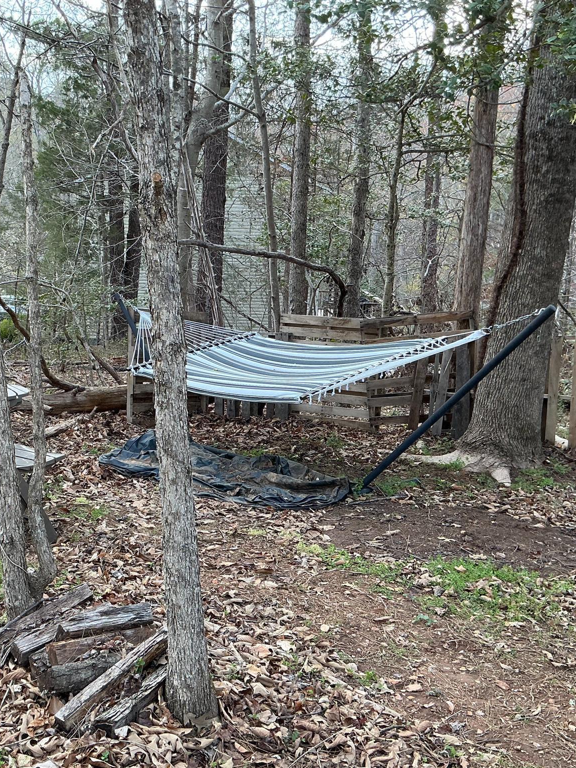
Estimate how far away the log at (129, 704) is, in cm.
255.8
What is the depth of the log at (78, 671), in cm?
267.5
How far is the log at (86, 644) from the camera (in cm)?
288.0
